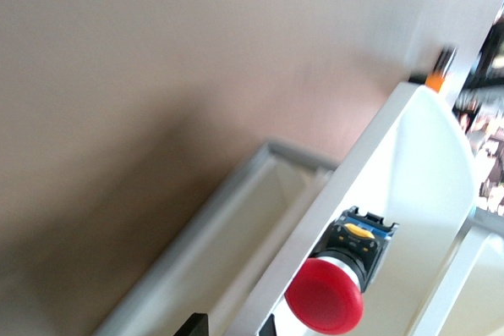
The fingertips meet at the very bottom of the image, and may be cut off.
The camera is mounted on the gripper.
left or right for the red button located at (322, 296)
Pretty sure it's right.

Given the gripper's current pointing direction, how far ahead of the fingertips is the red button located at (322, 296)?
0.01 meters more.

